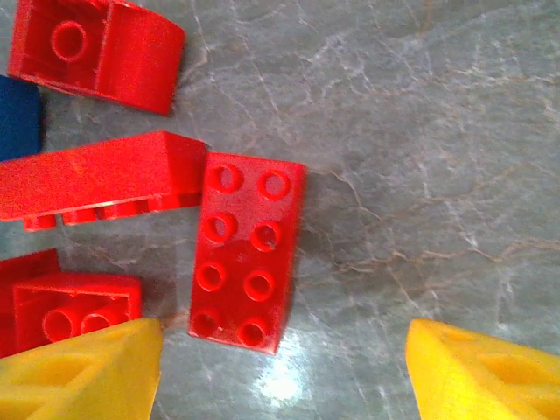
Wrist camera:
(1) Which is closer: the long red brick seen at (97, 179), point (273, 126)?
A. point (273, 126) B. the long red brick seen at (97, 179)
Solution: B
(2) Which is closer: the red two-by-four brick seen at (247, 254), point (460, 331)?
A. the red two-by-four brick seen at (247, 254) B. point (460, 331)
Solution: B
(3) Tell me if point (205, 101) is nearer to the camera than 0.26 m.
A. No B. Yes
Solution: B
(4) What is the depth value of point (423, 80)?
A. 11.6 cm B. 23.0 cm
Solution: A
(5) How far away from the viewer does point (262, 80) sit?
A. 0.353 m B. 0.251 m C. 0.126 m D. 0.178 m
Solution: C
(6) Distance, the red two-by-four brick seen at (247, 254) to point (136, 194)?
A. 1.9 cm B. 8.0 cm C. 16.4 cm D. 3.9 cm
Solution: D
